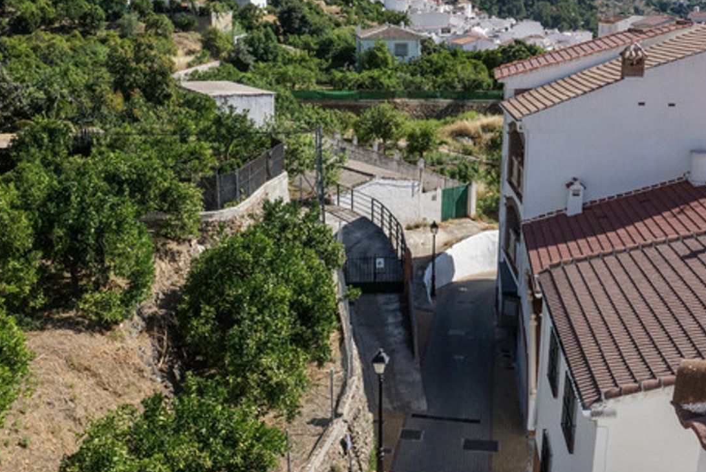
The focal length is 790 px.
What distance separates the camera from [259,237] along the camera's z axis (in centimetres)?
2099

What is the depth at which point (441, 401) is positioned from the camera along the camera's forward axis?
84.5ft

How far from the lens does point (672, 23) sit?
31.1 metres

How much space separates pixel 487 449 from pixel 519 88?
13212 mm

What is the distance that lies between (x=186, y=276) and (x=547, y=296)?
470 inches

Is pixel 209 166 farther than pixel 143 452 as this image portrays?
Yes

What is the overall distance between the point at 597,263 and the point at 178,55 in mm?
63163

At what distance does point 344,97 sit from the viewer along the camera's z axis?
7495 cm

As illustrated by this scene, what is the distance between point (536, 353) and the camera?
21329 millimetres

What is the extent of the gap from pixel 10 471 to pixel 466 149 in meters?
54.2

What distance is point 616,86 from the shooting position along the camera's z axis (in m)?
23.2

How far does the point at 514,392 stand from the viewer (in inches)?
1043

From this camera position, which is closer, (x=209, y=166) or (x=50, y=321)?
(x=50, y=321)

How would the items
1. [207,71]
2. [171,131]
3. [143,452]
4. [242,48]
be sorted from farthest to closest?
1. [242,48]
2. [207,71]
3. [171,131]
4. [143,452]

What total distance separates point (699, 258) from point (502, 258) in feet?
45.9

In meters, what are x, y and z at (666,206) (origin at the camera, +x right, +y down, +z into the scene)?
(8.35, -0.79, 21.42)

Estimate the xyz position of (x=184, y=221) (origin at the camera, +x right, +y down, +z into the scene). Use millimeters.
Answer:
(-5115, -451, 23591)

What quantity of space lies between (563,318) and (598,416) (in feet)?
10.3

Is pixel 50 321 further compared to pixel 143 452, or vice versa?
pixel 50 321

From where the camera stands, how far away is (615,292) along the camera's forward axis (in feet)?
51.4

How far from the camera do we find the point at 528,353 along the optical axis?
23.1m

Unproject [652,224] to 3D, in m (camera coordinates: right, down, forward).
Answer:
(7.56, -0.28, 20.36)

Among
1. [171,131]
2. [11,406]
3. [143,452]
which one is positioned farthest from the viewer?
[171,131]
